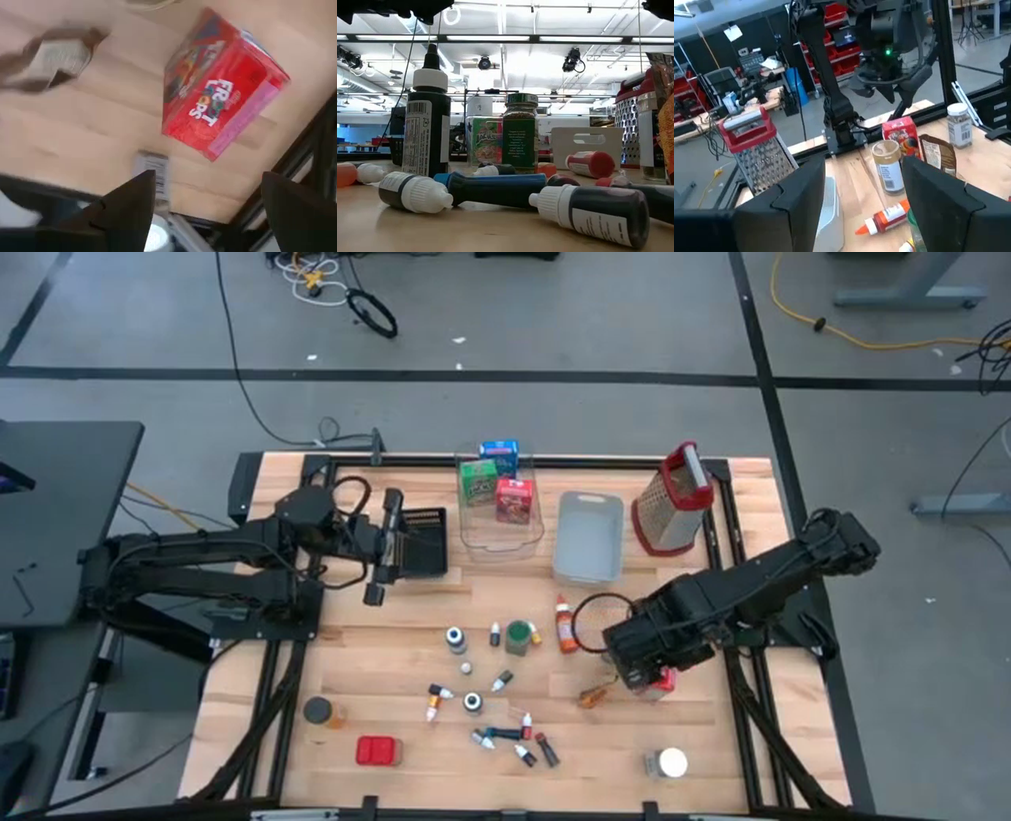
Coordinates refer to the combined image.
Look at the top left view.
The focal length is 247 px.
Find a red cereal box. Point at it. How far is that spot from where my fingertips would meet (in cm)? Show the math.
Where the fingertips would meet: pixel (214, 179), depth ≈ 10.9 cm
Red cereal box: pixel (220, 83), depth ≈ 13.5 cm
Forward = object depth - fingertip depth = 13.5 - 10.9 = 2.6 cm
Right of the fingertips ≈ 0.5 cm
Down from the fingertips ≈ -4.8 cm
Total distance = sqrt(forward^2 + right^2 + down^2) = sqrt(2.6^2 + 0.5^2 + (-4.8)^2) = 5.5 cm
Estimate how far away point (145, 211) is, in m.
0.088
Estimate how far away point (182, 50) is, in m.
0.216
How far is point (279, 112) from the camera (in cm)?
28.7
